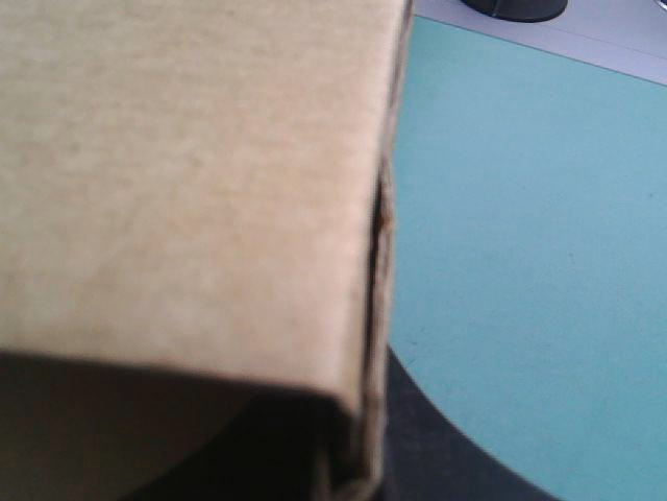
Which one is farther, camera-wise: the surface at (529, 473) or the surface at (581, 210)?

The surface at (581, 210), by depth.

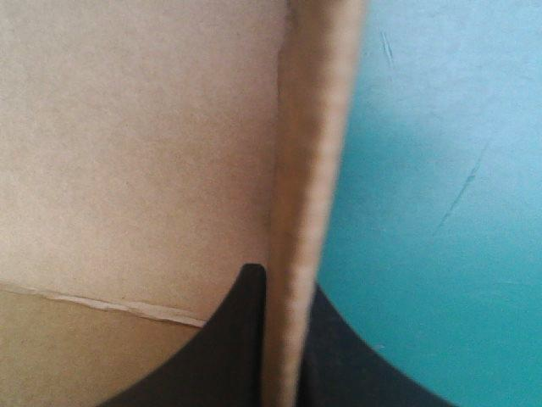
Which one is farther, camera-wise: the surface at (387, 175) or the surface at (423, 381)?

The surface at (423, 381), by depth.

